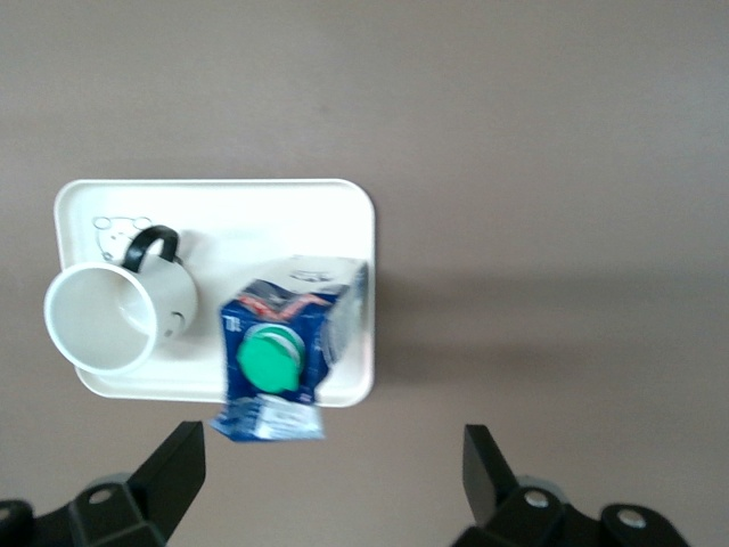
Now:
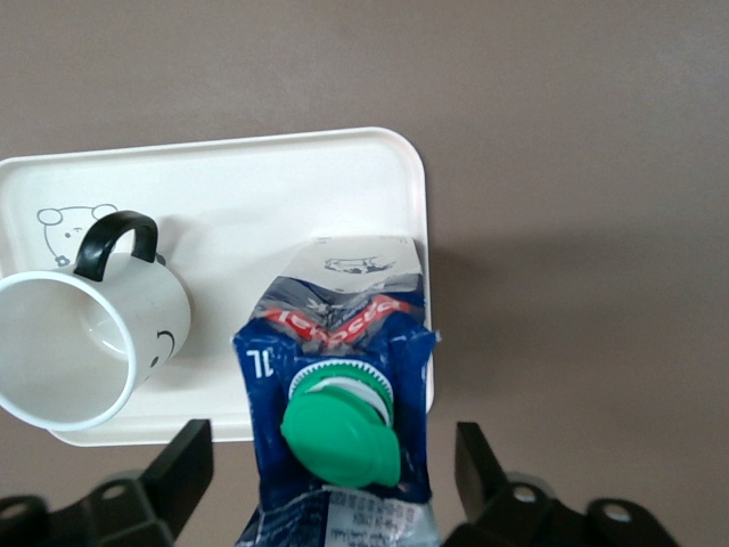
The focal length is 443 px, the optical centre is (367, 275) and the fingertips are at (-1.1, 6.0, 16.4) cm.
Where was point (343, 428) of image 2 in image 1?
[270, 358]
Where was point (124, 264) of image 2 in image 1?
[154, 262]
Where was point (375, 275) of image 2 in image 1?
[321, 283]
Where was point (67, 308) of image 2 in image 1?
[108, 290]
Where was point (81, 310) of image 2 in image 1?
[117, 293]
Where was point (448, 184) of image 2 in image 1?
[394, 224]
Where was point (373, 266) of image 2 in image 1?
[324, 278]
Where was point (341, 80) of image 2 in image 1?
[320, 143]
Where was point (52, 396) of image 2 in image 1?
[94, 349]
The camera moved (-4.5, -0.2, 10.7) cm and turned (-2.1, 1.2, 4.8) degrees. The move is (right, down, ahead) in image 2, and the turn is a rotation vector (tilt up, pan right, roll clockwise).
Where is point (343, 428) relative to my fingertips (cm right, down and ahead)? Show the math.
In image 1: (270, 358)
Lens distortion: small
With the camera's turn undone = (270, 358) rotated by (2.1, -1.2, -4.8) degrees = (268, 350)
Disparity in y = 350 − 428 = -78 px
Pixels from centre = 350 − 275 = 75 px
Depth = (focal length × move down − pixels from centre × move ahead) ÷ disparity = (443 × (-0.2) − 75 × 10.7) ÷ (-78) = (-88.6 − 802.5) ÷ (-78) = -891.1 ÷ (-78) = 11.4 cm
Right of the camera = (x − centre x) × depth ÷ focal length = (343 − 367) × 11.4 ÷ 443 = -0.6 cm
Down from the camera = (y − centre y) × depth ÷ focal length = (428 − 275) × 11.4 ÷ 443 = 3.9 cm
Offset = (right, down, depth) − fingertips = (-0.6, 3.9, 11.4) − (-1.1, 6.0, 16.4) = (0.5, -2.1, -5.0) cm
Is that point where the fingertips would close? no
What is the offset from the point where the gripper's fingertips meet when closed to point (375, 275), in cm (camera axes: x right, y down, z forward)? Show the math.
In image 1: (321, 283)
Lens distortion: small
With the camera's turn undone = (321, 283) rotated by (2.1, -1.2, -4.8) degrees = (312, 271)
Disparity in x = 312 − 375 = -63 px
Pixels from centre = 312 − 367 = -55 px
Depth = (focal length × move right − pixels from centre × move ahead) ÷ disparity = (443 × (-4.5) − (-55) × 10.7) ÷ (-63) = (-1993.5 − (-588.5)) ÷ (-63) = -1405 ÷ (-63) = 22.3 cm
Right of the camera = (x − centre x) × depth ÷ focal length = (375 − 367) × 22.3 ÷ 443 = 0.4 cm
Down from the camera = (y − centre y) × depth ÷ focal length = (275 − 275) × 22.3 ÷ 443 = 0.0 cm
Offset = (right, down, depth) − fingertips = (0.4, 0.0, 22.3) − (-1.1, 6.0, 16.4) = (1.5, -6.0, 5.9) cm
Is that point where the fingertips would close? no
